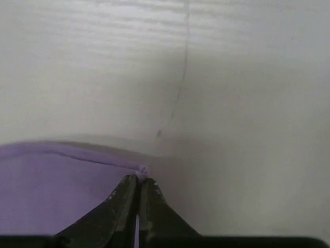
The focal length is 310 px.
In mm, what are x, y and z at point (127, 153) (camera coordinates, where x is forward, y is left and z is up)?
(183, 23, -18)

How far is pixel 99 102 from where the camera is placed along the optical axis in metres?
0.177

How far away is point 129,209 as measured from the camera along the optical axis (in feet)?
0.350

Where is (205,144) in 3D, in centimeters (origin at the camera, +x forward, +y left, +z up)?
(18.1, -2.3, -1.2)

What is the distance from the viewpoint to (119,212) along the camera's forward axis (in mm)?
97

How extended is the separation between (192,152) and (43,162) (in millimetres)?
90

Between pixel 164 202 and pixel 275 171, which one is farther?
pixel 275 171

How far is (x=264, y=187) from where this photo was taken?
0.607 ft

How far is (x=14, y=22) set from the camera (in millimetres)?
169

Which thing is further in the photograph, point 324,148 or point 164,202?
point 324,148

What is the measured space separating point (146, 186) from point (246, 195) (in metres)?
0.084

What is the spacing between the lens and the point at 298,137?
17.8 centimetres

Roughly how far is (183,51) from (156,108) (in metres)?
0.034

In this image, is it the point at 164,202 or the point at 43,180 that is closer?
the point at 164,202

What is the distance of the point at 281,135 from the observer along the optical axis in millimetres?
178

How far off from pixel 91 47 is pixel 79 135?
50 mm

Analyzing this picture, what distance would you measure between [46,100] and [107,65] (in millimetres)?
41

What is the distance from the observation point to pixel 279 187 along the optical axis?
7.28 inches

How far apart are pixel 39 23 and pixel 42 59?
19 mm

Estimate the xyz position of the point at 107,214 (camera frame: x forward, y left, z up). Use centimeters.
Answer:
(9.3, 1.8, -2.8)

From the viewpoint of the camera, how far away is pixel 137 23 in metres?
0.168
